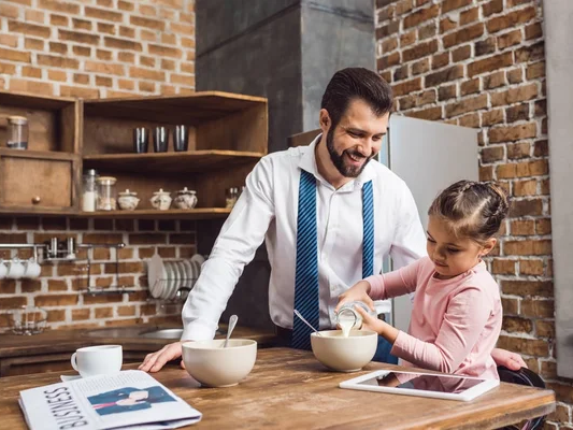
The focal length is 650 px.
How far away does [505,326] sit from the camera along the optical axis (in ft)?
9.15

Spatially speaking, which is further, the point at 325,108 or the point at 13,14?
the point at 13,14

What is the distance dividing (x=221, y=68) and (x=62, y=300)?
5.11 feet

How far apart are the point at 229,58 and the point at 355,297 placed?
2349 mm

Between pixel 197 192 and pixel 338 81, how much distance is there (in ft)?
6.54

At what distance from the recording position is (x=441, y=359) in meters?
1.44

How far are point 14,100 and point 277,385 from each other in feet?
8.05

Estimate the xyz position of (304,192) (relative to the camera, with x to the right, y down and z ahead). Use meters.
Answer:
(0.06, -0.07, 2.05)

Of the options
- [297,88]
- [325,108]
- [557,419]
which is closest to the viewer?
[325,108]

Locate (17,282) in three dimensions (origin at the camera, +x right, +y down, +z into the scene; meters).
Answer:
(-1.36, 0.34, 3.30)

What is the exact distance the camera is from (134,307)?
3640 mm

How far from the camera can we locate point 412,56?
10.8 feet

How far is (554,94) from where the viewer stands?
101 inches

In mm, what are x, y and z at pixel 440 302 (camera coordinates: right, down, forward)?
(372, 212, 1571)

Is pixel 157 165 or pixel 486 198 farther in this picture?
pixel 157 165

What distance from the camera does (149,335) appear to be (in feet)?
10.9

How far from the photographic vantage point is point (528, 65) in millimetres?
2722

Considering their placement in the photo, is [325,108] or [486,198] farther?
[325,108]

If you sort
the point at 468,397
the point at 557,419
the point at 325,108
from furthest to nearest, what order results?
the point at 557,419 → the point at 325,108 → the point at 468,397

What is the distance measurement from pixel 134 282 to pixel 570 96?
2.41m

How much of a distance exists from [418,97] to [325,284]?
154 cm

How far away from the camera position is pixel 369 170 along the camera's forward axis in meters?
2.09

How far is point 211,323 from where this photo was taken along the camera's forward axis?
68.7 inches
